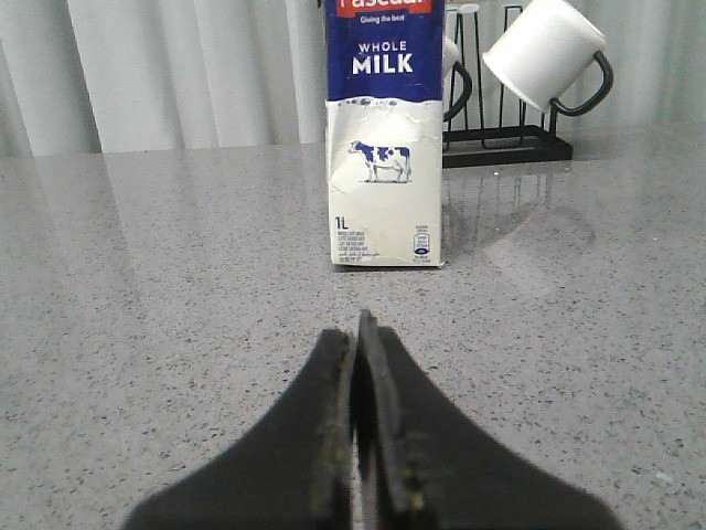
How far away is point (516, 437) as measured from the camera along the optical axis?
0.219 metres

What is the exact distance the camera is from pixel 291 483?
0.063 meters

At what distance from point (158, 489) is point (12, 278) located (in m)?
0.274

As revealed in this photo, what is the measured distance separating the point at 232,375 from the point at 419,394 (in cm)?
20.3

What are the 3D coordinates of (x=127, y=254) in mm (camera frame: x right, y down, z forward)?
(-180, 11, 433)

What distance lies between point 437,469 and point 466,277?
0.964 ft

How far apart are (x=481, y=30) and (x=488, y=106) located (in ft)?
0.340

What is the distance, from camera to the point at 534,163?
58.7 centimetres

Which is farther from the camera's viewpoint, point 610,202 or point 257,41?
point 257,41

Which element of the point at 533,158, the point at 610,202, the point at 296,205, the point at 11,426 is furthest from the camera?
the point at 533,158

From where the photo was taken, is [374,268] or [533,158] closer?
[374,268]

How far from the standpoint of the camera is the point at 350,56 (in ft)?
1.048

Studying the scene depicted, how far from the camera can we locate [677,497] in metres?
0.187

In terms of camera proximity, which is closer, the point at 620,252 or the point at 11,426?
the point at 11,426

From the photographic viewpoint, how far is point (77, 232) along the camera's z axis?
1.615 feet

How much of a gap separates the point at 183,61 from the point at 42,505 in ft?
2.210

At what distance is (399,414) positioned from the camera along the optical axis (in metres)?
0.080

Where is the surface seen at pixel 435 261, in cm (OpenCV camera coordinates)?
(5.5, 1.4, 36.3)

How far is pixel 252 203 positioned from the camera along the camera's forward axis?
0.536 metres

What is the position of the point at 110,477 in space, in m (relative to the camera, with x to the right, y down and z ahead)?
(-0.096, 0.094, 0.216)

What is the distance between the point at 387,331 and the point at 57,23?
0.826m

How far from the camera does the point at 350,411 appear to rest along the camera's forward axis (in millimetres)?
92

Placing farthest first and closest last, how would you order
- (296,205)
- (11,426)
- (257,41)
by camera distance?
(257,41)
(296,205)
(11,426)
